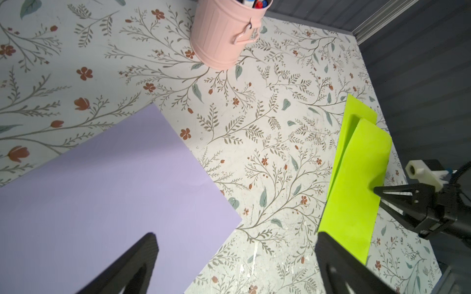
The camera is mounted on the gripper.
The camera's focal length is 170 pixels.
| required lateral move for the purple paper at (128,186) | left |
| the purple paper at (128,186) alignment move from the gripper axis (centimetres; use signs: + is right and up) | (-13.4, -4.7) |
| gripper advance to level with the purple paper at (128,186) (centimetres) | 10.1 |
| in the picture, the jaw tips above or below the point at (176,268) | above |
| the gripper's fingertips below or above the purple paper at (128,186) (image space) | below |
